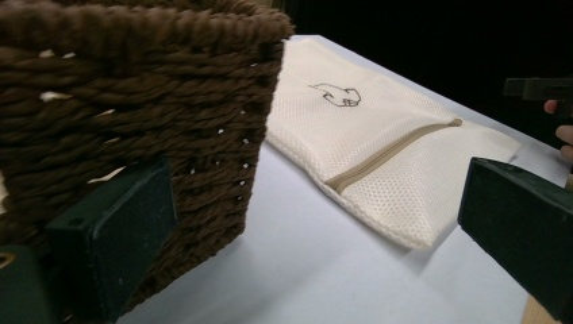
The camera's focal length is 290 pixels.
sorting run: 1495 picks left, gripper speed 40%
Roughly how far is point x=238, y=114 from point x=302, y=54 in the actual scene? A rough figure will do. 396 millimetres
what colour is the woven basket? The woven basket is dark brown.
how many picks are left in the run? 1495 picks
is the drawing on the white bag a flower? No, it's a line drawing of a hand.
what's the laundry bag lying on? It's lying on a flat, pale surface, next to the basket.
If you measured straight from point x=70, y=155 to point x=100, y=168 with a ruler, what would you get? A rough figure will do. 13 millimetres
Please determine how far apart point x=316, y=234 and point x=416, y=269 are. A rough figure will do. 70 millimetres
Tell me the distance between the basket wall located at x=134, y=101 and point x=235, y=72. A rough figure will do. 35 millimetres
